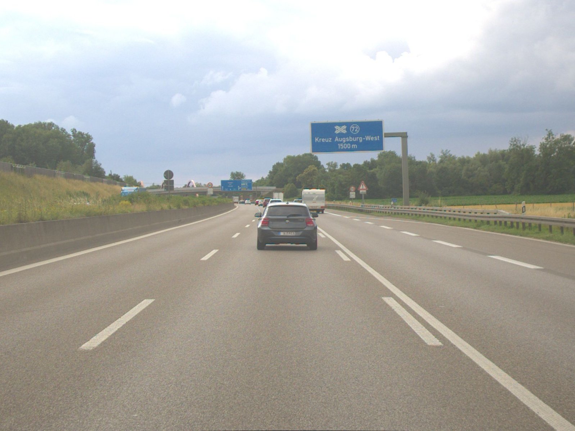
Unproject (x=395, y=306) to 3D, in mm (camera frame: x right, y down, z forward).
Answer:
(1520, 1265, 17282)

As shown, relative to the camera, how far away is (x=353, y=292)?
19486 millimetres

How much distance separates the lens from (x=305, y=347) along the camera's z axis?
12449 mm

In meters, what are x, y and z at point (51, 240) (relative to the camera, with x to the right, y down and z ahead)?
(-6.16, 0.65, 32.08)

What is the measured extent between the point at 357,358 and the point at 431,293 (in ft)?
25.8

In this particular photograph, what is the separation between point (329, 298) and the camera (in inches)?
733

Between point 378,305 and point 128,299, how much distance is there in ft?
12.2

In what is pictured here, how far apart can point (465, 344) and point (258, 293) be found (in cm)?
705

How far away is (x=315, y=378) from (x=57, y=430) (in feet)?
9.89

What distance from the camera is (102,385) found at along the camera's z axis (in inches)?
395

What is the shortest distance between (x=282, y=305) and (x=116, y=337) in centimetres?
436

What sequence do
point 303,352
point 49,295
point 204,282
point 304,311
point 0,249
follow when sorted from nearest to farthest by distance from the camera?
point 303,352 → point 304,311 → point 49,295 → point 204,282 → point 0,249

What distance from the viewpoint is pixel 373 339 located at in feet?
43.6

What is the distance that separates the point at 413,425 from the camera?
8318 millimetres

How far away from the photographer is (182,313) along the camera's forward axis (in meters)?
16.3

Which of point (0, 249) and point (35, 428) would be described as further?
point (0, 249)

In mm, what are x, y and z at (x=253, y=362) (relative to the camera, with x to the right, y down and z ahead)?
(-307, 1340, 11298)

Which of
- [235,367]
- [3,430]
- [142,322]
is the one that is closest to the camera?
[3,430]

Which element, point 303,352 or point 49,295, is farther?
point 49,295

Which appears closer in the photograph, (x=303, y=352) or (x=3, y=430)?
(x=3, y=430)

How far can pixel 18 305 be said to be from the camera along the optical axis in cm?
1726

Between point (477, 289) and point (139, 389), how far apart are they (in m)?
11.5

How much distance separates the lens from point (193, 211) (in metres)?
78.0
